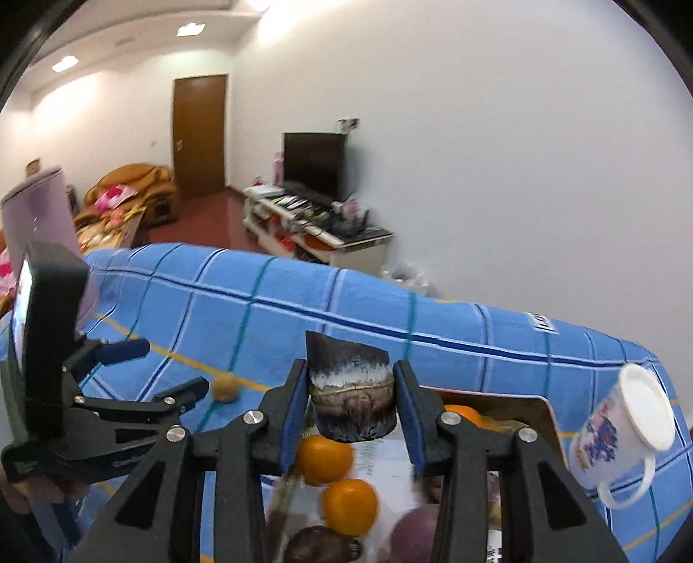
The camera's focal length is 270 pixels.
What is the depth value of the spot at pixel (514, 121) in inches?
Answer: approx. 29.9 inches
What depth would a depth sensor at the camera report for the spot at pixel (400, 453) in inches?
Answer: approx. 7.1 inches
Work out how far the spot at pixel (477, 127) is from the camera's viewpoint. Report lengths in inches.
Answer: approx. 35.7 inches
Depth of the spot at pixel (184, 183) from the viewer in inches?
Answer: approx. 131.1 inches
